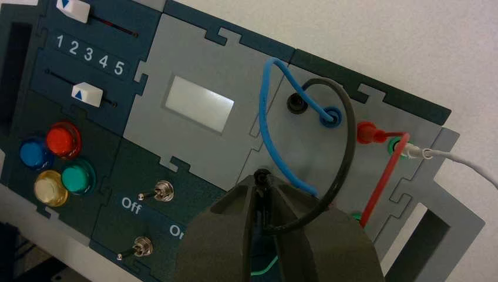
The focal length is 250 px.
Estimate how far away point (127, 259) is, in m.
0.212
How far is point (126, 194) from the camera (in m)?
0.203
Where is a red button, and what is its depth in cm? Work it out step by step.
Position in the image: (63, 136)
Opposite edges: (64, 121), (64, 158)
Apparent span = 158 − 121 = 37 px
Real span ≈ 3.0 cm
Distance = focal length × real span ÷ apparent span = 250 × 3.0 ÷ 37 = 20.3 cm
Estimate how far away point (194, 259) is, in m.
0.069
